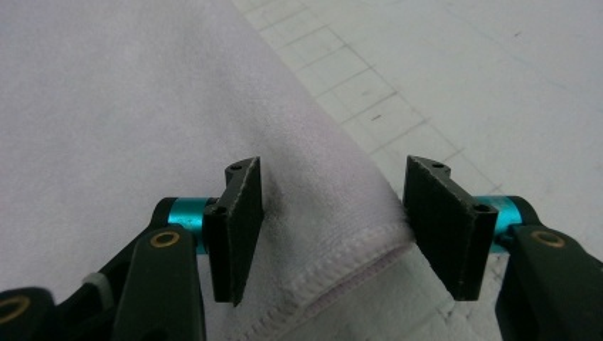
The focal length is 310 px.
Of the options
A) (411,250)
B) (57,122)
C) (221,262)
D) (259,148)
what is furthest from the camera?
(57,122)

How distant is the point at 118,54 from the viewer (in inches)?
6.79

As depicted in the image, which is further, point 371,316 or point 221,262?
point 371,316

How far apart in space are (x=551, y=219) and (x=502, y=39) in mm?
93

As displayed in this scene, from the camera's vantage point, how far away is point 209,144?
0.418 ft

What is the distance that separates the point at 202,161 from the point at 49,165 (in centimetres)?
7.2

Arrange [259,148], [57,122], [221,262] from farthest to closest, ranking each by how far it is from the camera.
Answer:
[57,122], [259,148], [221,262]

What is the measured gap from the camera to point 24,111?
0.159 meters

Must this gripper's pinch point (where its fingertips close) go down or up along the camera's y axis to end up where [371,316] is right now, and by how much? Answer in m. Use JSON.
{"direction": "down", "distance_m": 0.041}

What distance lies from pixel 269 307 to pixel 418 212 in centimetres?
4.9

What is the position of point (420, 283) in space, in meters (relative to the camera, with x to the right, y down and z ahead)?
(0.040, 0.038, 0.104)

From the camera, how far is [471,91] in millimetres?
139

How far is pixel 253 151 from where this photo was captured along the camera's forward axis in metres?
0.116

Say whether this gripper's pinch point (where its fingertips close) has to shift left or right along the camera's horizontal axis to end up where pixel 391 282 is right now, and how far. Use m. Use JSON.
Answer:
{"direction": "right", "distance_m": 0.022}

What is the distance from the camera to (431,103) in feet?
0.450

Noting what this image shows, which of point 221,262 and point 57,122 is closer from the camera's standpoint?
point 221,262

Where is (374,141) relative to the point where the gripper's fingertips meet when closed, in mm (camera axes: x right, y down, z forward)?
(22, -19, 18)

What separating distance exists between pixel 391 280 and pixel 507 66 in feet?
0.379

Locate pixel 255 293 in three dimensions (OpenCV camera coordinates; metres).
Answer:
(-0.013, 0.036, 0.090)

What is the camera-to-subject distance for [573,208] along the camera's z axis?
0.365 ft

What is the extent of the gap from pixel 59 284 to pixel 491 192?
0.152 meters

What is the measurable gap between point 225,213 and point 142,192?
6.6 centimetres

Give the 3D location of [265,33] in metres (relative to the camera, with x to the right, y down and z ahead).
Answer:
(-0.019, -0.074, 0.168)

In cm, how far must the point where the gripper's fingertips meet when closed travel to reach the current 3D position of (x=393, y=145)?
3.8

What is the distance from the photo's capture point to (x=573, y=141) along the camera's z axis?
12.3 cm

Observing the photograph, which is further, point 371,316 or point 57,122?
point 57,122

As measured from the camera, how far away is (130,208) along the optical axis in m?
0.113
